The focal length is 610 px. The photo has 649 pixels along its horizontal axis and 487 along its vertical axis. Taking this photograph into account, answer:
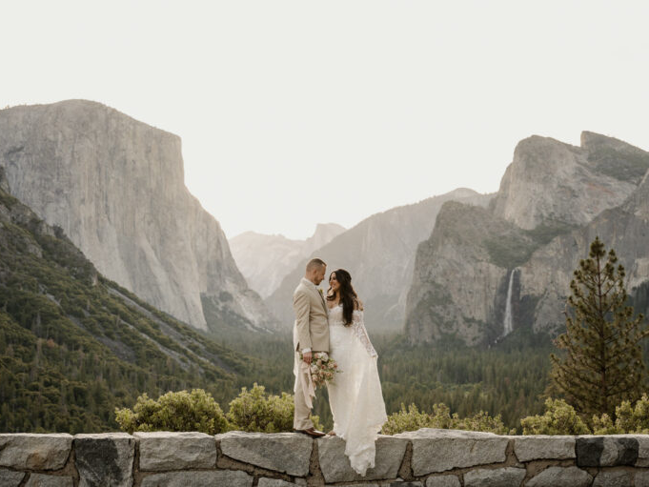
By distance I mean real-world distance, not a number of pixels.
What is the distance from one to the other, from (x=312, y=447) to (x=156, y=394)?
6365cm

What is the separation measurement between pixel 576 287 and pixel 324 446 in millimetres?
24323

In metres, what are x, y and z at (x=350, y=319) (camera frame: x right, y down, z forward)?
(0.36, 1.08, 8.64)

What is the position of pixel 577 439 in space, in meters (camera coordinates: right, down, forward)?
(3.68, 2.87, 8.90)

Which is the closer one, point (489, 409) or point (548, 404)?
point (548, 404)

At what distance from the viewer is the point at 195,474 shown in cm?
764

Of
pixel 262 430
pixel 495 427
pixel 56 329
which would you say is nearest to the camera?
pixel 262 430

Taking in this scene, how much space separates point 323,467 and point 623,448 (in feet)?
14.7

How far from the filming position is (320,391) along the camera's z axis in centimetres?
7050

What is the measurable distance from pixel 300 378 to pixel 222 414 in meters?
12.5

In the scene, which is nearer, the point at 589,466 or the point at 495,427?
the point at 589,466

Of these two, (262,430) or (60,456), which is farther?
(262,430)

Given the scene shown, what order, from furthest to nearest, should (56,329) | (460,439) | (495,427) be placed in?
(56,329), (495,427), (460,439)

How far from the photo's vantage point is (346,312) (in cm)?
865

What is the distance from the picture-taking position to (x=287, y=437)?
8.07 meters

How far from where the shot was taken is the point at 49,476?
7212mm

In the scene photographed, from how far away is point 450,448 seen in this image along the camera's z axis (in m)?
8.51

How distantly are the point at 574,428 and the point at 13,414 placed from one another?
4713cm

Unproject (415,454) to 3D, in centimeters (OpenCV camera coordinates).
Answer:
(125, 291, 842)

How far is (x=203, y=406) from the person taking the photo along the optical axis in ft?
63.0

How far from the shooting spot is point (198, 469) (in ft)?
25.2

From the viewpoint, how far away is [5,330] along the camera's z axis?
6749 cm

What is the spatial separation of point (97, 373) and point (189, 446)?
218 feet
